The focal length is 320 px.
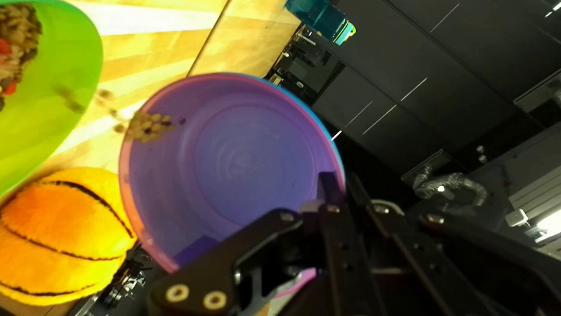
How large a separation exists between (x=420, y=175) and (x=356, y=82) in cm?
224.3

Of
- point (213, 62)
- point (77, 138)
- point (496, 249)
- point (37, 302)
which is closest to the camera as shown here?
point (496, 249)

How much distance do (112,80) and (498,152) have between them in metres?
6.164

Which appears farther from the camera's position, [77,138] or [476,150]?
[476,150]

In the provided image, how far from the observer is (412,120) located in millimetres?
5555

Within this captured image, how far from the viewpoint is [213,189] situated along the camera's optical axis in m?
0.199

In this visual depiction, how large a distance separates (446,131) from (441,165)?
2.396ft

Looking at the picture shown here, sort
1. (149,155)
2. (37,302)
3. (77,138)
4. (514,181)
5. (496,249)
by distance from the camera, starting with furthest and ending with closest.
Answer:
(514,181) > (77,138) > (37,302) > (149,155) > (496,249)

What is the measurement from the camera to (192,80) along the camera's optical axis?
0.159 meters

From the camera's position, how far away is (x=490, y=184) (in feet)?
16.476

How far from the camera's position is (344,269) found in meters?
0.085

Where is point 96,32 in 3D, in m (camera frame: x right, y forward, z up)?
(-0.089, 0.155, 0.060)

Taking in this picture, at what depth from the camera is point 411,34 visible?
15.417 feet

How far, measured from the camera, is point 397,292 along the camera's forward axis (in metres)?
0.086

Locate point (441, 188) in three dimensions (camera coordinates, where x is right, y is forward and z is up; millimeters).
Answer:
(2801, 5613, -534)

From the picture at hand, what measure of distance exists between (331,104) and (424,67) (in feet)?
5.331

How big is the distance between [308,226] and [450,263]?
50 millimetres

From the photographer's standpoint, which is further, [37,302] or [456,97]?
[456,97]

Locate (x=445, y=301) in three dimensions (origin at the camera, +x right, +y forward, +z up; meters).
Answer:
(0.037, 0.072, -0.032)

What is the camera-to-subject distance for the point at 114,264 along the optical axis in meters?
0.312

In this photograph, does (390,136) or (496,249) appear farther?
(390,136)

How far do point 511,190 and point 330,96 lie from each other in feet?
10.226

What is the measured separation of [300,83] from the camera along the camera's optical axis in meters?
5.866
